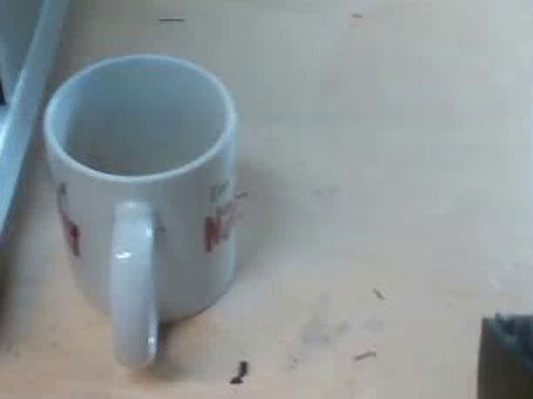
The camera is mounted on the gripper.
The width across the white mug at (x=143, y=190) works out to 7.7 cm.
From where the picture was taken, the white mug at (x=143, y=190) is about 43.0 cm away.
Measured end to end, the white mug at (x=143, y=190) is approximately 13.9 cm.
